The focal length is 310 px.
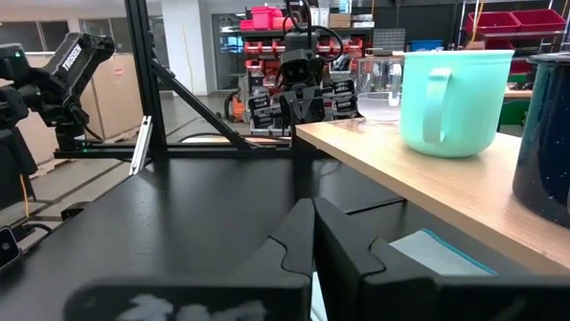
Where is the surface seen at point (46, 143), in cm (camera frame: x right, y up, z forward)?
(-206.7, 15.0, 262.6)

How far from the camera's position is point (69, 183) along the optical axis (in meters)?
2.622

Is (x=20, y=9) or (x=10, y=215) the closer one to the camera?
(x=10, y=215)

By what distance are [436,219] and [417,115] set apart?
0.267 meters

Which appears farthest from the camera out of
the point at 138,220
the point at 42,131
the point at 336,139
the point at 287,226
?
the point at 42,131

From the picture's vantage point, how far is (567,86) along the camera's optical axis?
0.156 metres

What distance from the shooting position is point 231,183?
61.5cm

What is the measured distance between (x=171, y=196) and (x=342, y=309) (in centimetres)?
53.9

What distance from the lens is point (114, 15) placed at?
3873mm

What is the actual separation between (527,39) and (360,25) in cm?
209.4

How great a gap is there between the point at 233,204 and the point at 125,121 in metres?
3.417

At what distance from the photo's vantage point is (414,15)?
3.670m

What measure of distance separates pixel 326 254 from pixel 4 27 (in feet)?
16.540

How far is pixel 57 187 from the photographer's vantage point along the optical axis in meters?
2.558

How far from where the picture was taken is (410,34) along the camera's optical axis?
373.3 centimetres

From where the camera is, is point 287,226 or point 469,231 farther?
point 469,231

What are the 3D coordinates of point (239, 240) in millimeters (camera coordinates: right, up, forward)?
(-63, -111, 431)

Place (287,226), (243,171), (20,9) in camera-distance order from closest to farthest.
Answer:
(287,226)
(243,171)
(20,9)

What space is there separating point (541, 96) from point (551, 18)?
3947 millimetres

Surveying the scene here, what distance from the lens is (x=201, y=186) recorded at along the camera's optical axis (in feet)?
1.977

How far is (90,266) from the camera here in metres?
0.380

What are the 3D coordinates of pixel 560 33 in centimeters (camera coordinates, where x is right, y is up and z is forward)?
(264.5, 122.2, 296.6)

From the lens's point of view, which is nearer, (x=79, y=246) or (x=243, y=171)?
(x=79, y=246)
